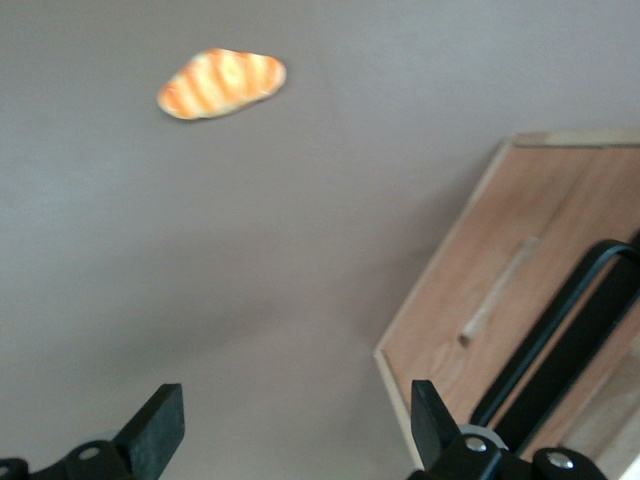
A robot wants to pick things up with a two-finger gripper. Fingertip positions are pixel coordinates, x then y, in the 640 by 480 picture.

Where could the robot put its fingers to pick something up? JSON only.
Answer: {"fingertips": [[206, 44], [237, 120]]}

